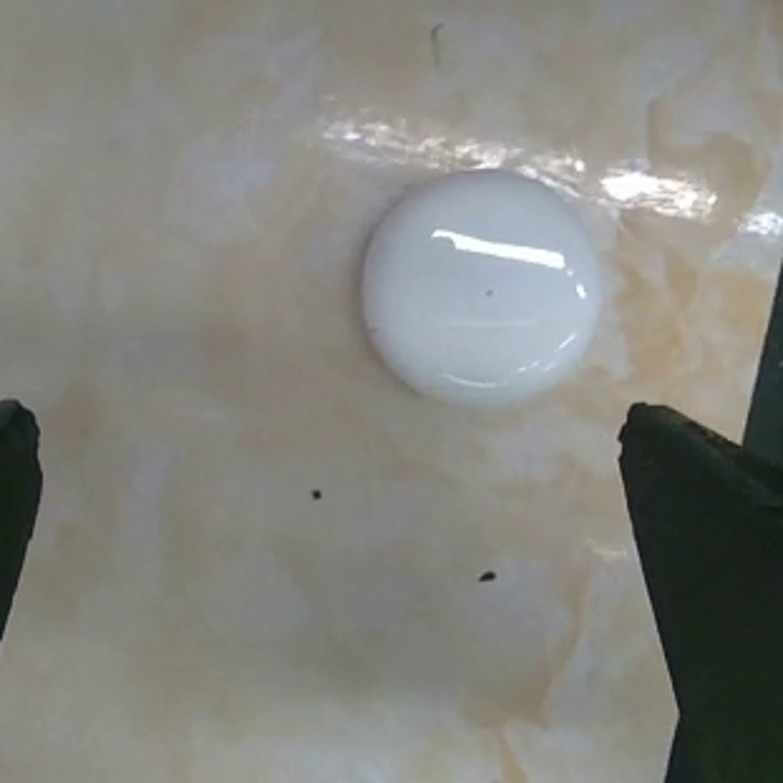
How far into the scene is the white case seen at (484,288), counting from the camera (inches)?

Approximately 8.0 in

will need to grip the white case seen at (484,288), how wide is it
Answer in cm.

Approximately 5.1 cm

